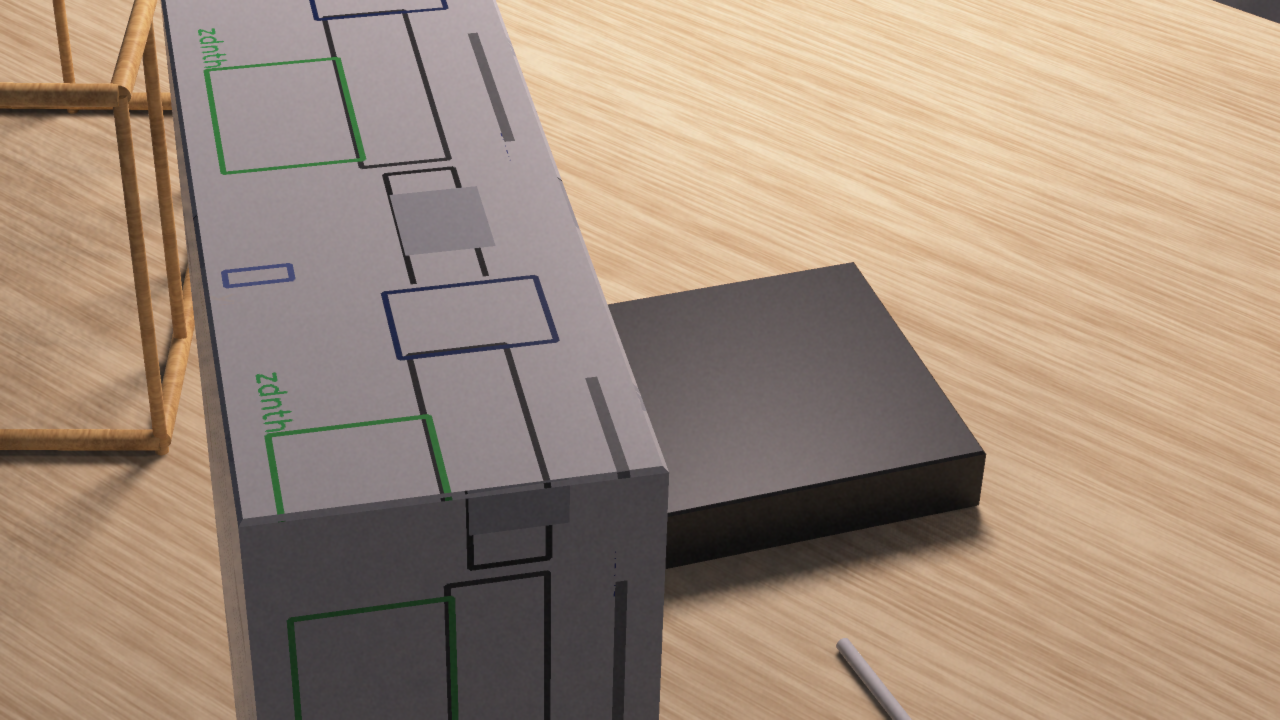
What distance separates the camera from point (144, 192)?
0.815 metres

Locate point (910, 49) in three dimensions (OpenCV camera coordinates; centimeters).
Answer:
(10.0, -11.5, 90.4)

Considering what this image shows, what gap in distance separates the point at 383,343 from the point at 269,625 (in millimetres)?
49

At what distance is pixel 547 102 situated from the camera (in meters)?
0.867

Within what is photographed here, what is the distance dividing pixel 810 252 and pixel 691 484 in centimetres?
15.0

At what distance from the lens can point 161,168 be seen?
2.304ft

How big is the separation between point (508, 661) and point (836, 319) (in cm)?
37.3

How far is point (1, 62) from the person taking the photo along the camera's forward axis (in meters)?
0.880

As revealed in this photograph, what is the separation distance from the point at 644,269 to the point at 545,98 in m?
0.110

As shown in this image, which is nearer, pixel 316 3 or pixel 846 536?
pixel 316 3

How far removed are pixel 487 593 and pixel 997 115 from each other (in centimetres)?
54.0

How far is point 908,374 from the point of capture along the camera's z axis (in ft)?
2.335

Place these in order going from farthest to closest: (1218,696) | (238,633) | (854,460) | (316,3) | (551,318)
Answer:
(854,460) > (1218,696) > (316,3) > (238,633) > (551,318)

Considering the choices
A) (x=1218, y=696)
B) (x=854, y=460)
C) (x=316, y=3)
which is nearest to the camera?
(x=316, y=3)

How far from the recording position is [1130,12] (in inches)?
36.62

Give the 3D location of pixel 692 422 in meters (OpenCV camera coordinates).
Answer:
(0.015, 0.018, 0.691)

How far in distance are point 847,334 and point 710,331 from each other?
41 millimetres

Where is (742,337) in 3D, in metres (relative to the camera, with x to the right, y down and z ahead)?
(0.030, -0.007, 0.724)

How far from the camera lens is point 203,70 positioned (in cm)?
44.3

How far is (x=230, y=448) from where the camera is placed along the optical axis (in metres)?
0.358

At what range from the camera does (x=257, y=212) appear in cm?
40.7

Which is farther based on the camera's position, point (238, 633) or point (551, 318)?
point (238, 633)
